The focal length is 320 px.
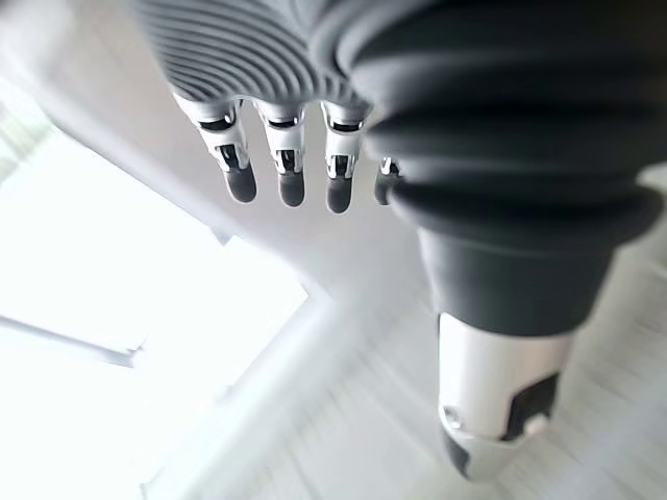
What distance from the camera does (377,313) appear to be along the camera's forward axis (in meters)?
1.003

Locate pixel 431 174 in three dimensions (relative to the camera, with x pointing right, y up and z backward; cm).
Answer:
(1.7, 1.8, -6.0)

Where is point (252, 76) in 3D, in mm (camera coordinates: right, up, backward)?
(-22, 51, -86)

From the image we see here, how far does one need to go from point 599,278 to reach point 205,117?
127 mm

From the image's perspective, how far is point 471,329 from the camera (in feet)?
0.220

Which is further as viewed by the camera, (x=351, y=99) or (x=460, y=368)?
(x=351, y=99)

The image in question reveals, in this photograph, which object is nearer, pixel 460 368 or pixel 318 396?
pixel 460 368

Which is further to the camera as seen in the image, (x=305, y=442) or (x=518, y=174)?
(x=305, y=442)

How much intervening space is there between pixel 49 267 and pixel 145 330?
0.539 metres

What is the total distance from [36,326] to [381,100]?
202.0 cm

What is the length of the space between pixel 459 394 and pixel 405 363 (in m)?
0.891

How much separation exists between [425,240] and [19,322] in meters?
1.985

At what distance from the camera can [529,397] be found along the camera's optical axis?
6.7 cm

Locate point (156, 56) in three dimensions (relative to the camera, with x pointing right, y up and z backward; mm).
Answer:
(-47, 56, -85)

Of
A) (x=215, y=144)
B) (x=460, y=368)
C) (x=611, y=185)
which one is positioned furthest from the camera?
(x=215, y=144)

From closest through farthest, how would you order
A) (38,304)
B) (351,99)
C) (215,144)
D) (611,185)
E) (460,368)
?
1. (611,185)
2. (460,368)
3. (351,99)
4. (215,144)
5. (38,304)

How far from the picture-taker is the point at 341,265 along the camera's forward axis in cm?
105.4

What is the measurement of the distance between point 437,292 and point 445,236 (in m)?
0.013

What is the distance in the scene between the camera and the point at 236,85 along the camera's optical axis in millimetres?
92

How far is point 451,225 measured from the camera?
0.058 meters

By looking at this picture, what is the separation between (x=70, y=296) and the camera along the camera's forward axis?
5.292 ft

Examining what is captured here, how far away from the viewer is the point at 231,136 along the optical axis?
140 mm

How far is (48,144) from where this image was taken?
1.402 m
